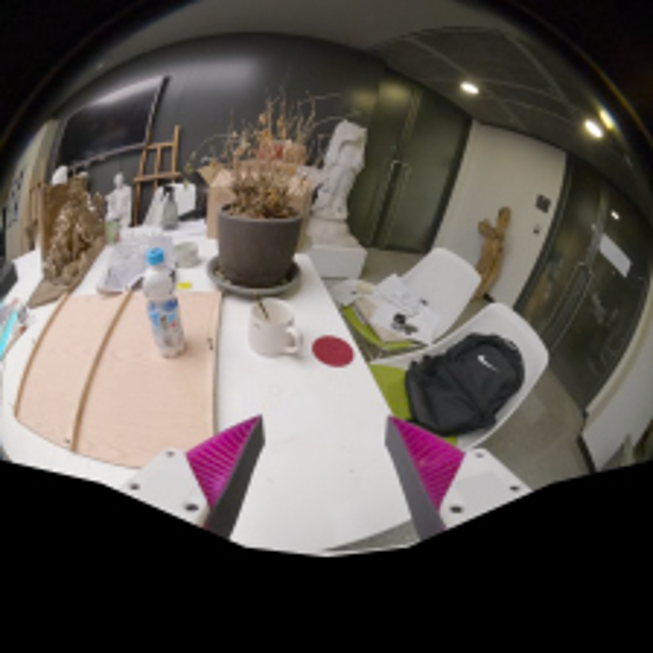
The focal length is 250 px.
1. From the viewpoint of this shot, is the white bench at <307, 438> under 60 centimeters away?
Yes.
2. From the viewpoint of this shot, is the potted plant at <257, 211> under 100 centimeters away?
Yes.
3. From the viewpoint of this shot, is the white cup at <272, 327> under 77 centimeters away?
Yes.
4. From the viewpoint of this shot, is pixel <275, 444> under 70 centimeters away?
Yes.
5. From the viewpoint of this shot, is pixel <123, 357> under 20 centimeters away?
No.
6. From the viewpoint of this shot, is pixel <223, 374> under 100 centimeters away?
Yes.
